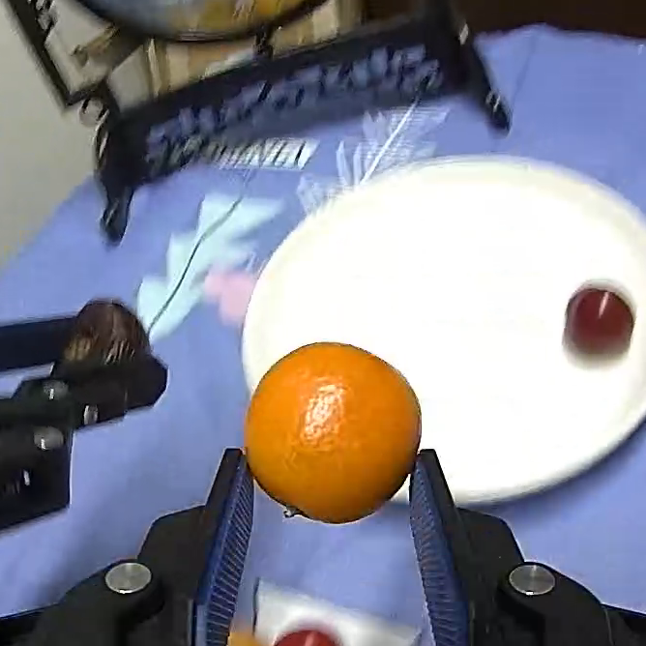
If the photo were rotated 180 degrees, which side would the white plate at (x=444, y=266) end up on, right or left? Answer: left
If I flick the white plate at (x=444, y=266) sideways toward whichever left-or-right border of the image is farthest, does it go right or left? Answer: left
